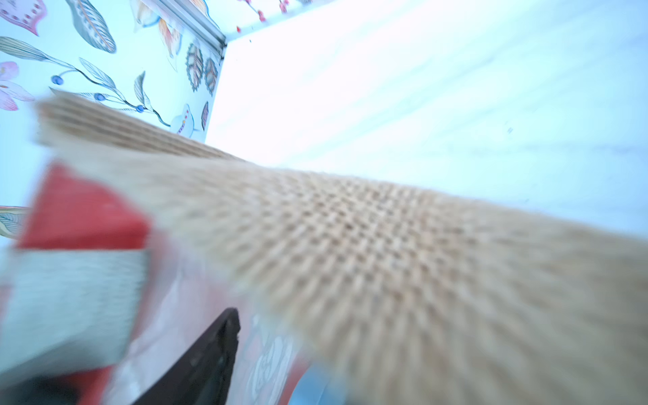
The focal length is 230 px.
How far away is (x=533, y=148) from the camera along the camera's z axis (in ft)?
0.656

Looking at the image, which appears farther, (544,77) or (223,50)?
(223,50)

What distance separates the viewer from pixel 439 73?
0.249m

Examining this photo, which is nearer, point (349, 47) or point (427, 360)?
point (427, 360)

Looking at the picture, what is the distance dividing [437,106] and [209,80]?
0.512 meters

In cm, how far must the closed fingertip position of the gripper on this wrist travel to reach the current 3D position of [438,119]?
23.0

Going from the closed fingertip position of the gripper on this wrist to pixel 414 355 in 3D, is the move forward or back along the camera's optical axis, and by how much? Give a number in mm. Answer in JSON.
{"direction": "back", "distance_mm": 39}

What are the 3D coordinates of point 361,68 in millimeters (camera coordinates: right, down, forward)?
(60, -154, 297)

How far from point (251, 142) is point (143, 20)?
0.309 metres

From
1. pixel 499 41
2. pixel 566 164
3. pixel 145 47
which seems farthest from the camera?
pixel 145 47

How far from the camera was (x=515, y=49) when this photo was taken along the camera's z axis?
21.9 centimetres

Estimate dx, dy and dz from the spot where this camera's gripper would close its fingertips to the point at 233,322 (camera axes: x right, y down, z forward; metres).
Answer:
(-0.036, 0.000, 0.001)

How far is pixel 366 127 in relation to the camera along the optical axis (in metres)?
0.278

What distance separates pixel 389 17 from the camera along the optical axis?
0.292 meters

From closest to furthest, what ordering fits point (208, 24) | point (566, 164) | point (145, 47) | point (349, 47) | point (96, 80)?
1. point (566, 164)
2. point (349, 47)
3. point (96, 80)
4. point (145, 47)
5. point (208, 24)

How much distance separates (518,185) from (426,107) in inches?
4.38

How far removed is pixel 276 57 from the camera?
0.383 meters

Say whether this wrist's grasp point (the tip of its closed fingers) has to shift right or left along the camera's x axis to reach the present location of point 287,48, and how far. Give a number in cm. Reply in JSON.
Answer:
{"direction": "left", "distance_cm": 4.8}

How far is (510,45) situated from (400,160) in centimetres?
14.3

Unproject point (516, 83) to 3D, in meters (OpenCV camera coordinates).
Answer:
(0.190, -0.098, 0.214)

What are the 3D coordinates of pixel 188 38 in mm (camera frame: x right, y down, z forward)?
(-276, -312, 488)

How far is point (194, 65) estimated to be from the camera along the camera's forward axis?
50.7 cm

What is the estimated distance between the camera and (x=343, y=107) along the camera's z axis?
299 millimetres

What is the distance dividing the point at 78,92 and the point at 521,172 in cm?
59.7

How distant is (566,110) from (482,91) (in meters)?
0.065

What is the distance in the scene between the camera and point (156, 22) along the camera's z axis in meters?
0.435

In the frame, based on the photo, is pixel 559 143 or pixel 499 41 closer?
pixel 559 143
